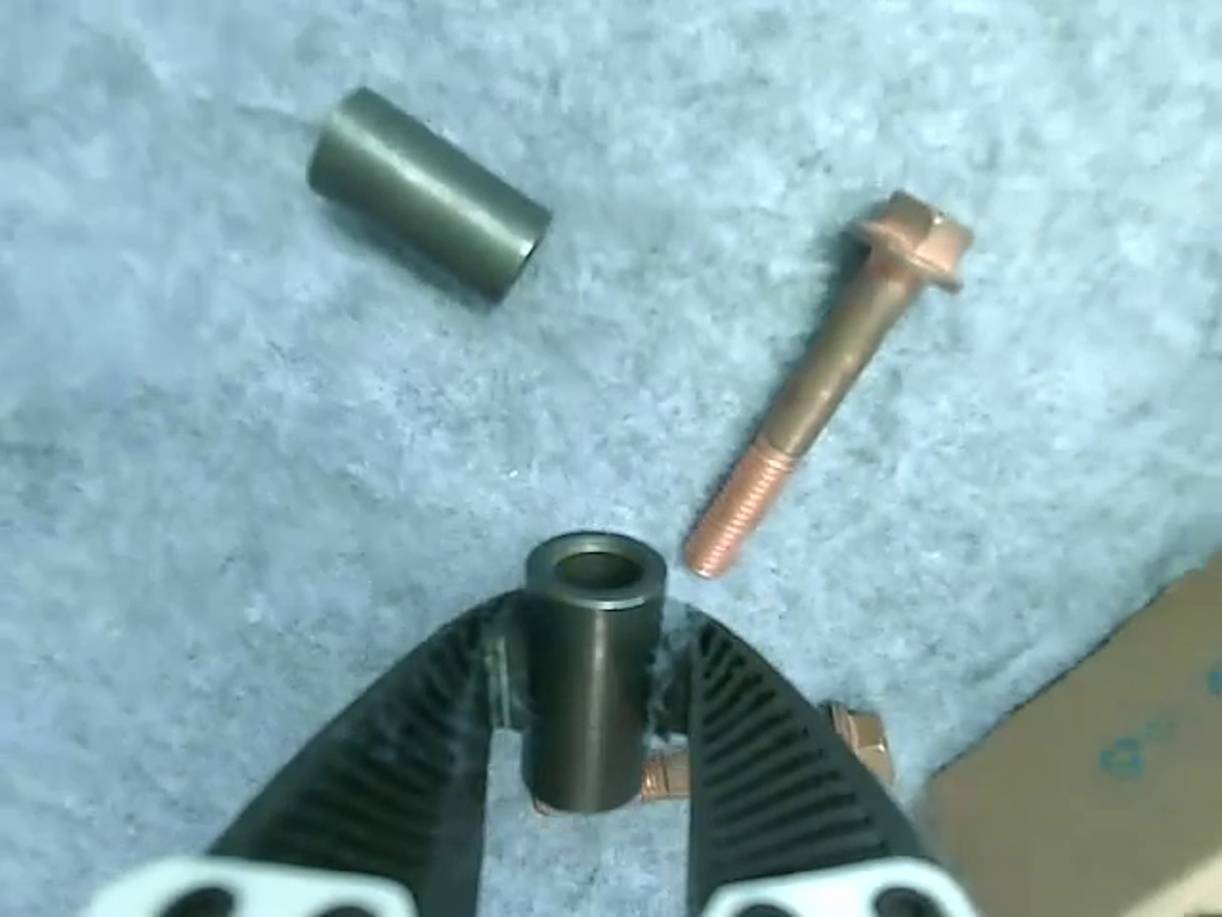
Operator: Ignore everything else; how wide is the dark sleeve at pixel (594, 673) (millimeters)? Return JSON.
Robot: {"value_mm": 18}
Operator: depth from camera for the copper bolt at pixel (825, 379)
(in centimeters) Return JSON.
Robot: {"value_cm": 14.6}
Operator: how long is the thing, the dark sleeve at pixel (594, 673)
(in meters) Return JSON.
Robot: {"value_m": 0.038}
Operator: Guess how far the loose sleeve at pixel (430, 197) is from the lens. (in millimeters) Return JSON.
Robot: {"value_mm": 131}
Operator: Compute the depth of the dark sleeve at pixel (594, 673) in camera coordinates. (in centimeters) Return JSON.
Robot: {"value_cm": 11.0}
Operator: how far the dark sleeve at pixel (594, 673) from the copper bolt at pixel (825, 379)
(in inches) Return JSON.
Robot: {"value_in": 2.6}
